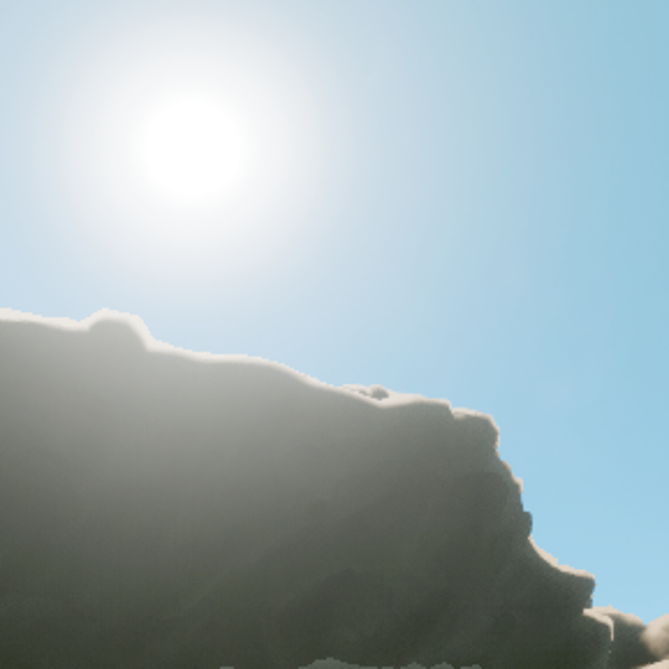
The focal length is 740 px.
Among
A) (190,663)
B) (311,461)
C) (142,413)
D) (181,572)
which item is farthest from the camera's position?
(142,413)

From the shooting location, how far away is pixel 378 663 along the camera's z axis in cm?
3151

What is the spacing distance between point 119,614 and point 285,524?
7.11m

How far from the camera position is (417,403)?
133 feet

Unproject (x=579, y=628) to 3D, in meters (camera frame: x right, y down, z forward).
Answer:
(17.14, 20.79, 47.83)

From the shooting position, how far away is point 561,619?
153 feet

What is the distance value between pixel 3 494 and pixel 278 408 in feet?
36.8

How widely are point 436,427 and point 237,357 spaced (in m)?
11.1

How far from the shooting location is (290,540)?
31419 mm

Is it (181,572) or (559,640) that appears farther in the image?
(559,640)

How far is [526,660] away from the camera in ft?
145

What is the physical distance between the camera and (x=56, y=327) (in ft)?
126

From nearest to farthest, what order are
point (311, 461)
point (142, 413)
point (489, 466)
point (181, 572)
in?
point (181, 572) < point (311, 461) < point (142, 413) < point (489, 466)

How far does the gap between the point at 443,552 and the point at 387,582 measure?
3534 mm

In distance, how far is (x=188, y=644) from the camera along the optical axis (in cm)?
2984

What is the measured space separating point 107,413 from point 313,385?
9.25 meters

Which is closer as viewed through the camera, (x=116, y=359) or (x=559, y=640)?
(x=116, y=359)

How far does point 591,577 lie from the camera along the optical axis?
4885 centimetres

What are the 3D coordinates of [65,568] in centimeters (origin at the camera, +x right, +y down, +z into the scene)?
(-1036, 968, 3197)

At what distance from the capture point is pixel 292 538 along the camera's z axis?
31455 millimetres

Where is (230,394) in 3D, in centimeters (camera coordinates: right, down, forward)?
(-448, 311, 3650)

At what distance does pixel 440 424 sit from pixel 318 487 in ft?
31.9

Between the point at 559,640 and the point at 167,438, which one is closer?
the point at 167,438
